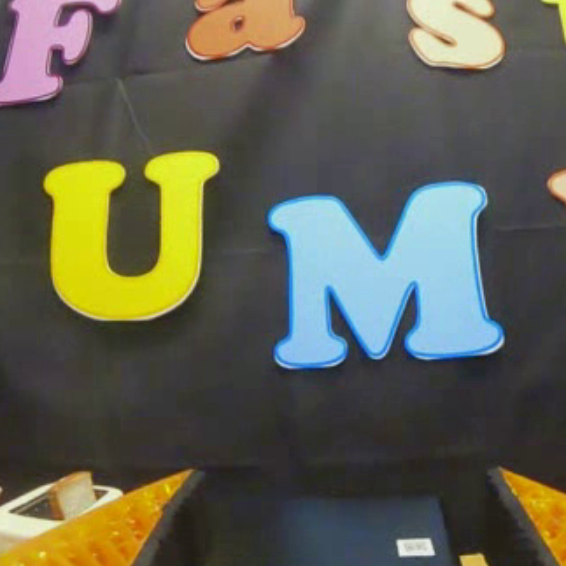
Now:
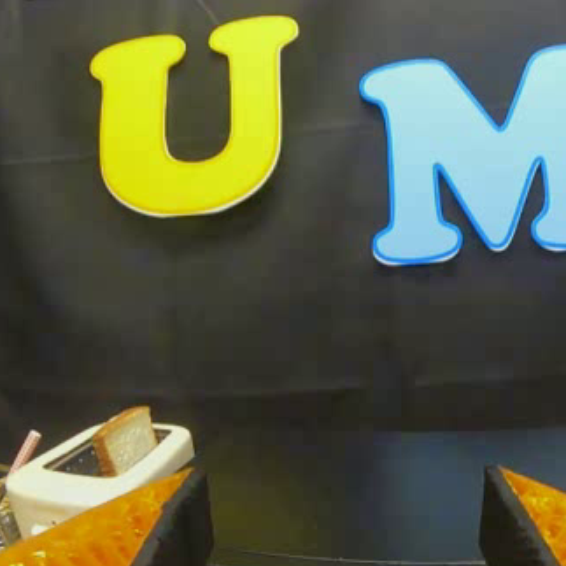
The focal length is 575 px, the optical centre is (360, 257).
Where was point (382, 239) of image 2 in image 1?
[282, 347]
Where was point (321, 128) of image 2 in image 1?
[236, 252]
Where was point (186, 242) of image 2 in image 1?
[122, 340]
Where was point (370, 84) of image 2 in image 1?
[277, 217]
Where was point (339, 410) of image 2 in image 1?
[245, 484]
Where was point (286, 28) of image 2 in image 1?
[209, 164]
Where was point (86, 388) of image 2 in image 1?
[35, 456]
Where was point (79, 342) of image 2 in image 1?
[32, 420]
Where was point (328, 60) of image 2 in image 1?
[245, 191]
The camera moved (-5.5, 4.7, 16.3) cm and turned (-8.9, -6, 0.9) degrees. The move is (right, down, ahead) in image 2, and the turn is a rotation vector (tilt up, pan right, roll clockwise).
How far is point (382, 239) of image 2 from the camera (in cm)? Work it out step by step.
Match in image 1: (282, 347)
Lens distortion: too large to triangulate
Depth by eye ≈ 71.0 cm
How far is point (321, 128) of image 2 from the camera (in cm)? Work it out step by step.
Match in image 1: (236, 252)
Lens distortion: too large to triangulate
Depth by eye ≈ 73.6 cm
